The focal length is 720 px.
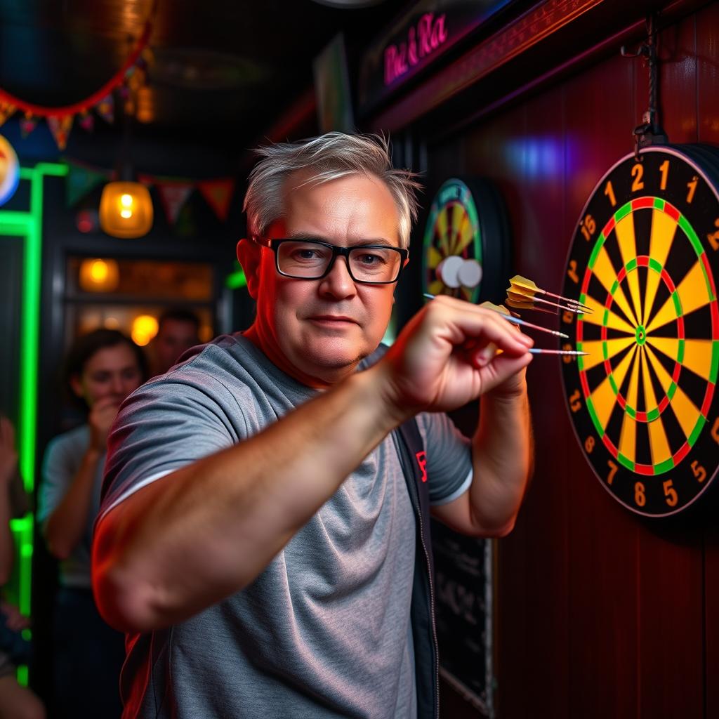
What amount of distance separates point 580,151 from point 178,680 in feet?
5.77

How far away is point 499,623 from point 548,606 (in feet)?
1.09

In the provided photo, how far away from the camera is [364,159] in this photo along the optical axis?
1.46m

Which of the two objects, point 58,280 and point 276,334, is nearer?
point 276,334

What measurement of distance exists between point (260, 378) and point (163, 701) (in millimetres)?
620

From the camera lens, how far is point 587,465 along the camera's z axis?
214cm

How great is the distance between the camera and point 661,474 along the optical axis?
1.67 meters

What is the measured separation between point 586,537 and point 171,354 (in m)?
3.13

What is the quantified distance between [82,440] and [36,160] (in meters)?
2.61

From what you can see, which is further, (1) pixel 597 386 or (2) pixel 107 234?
(2) pixel 107 234

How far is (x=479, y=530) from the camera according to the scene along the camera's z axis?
177 cm

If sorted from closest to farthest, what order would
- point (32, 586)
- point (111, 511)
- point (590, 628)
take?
point (111, 511) < point (590, 628) < point (32, 586)

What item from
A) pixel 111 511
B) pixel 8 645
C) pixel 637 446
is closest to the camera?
pixel 111 511

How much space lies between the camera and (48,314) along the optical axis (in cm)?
516

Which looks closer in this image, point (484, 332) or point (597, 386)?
point (484, 332)

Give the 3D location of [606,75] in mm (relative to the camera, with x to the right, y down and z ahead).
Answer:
(692, -797, 2033)

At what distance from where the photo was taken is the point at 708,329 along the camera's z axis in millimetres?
1537

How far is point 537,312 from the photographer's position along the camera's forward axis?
232 centimetres

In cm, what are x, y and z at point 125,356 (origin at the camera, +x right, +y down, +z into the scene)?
(-111, -2, 345)

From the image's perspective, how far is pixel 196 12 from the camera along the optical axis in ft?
10.5

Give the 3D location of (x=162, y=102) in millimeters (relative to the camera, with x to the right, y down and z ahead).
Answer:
(-1228, -1604, 4520)

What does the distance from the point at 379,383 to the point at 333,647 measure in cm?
64

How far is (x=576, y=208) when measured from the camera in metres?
2.17
